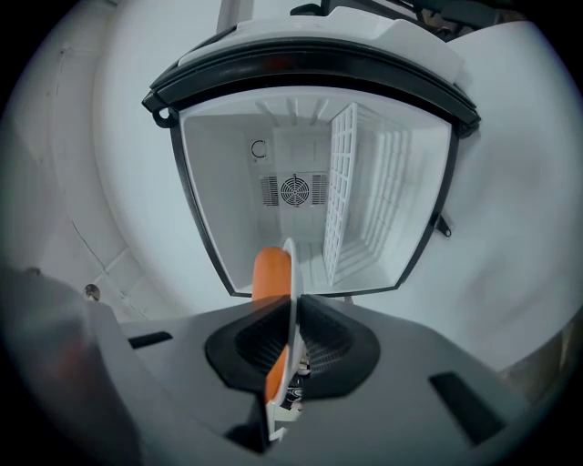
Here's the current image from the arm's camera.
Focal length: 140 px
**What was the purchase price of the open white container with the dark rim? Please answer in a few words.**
The photo cannot tell.

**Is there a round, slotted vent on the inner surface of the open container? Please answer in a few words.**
Yes, there is.

**How far is the point near (271, 272) from where the picture was taken, in centimetres? Roughly is fine.**
The depth is 13 cm.

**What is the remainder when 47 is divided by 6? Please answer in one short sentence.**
The remainder when 47 is divided by 6 is 5.

**Estimate how far the point near (271, 272) lies from the spot at (324, 180) in the physical scene. Give it in centimetres. Roughly is fine.**
approx 32 cm

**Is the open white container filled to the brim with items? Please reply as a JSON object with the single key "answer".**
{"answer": "no"}

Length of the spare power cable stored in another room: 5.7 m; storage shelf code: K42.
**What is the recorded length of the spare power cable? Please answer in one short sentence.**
The recorded length of the spare power cable is 5.7 m.

